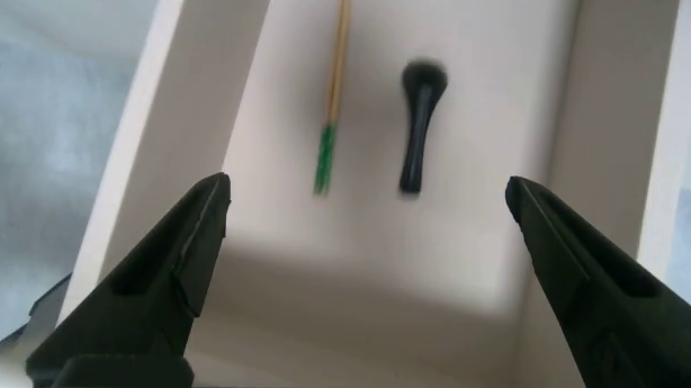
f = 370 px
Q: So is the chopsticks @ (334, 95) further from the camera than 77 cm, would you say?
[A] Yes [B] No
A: B
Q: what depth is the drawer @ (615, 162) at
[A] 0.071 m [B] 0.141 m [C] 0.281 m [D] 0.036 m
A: C
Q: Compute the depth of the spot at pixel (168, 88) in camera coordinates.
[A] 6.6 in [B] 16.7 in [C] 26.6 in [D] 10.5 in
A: D
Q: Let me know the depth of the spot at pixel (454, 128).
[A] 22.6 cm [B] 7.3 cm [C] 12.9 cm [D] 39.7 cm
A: D
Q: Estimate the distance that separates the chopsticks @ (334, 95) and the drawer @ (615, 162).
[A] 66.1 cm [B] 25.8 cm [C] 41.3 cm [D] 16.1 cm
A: B
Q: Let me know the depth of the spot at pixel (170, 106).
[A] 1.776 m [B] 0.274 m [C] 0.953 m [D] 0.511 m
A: B
